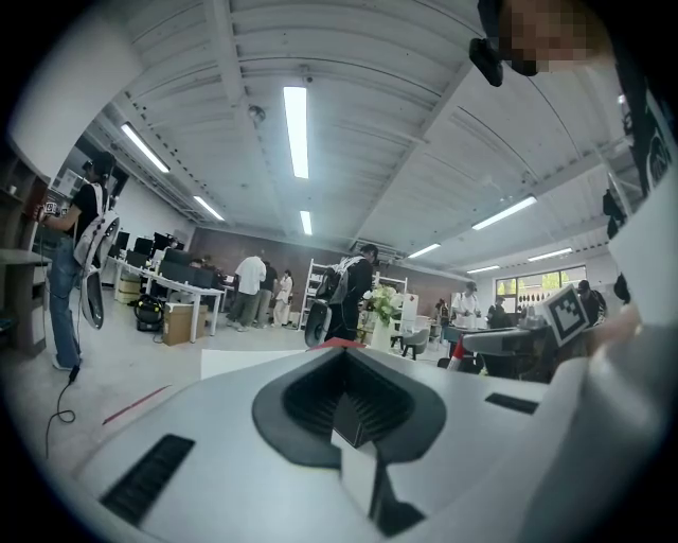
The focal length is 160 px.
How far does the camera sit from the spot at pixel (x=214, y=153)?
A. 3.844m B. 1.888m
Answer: B.
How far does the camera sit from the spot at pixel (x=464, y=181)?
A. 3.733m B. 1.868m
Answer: B.
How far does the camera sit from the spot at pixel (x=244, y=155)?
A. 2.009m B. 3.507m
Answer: A.
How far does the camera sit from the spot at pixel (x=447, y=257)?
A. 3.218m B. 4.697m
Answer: B.
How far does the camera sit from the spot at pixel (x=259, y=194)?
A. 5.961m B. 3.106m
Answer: B.
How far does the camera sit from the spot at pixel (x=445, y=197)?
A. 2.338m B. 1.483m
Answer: A.
